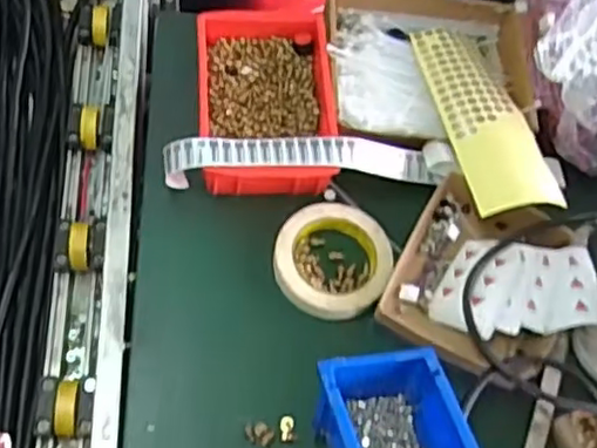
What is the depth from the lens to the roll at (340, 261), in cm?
70.5
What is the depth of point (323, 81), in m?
0.74
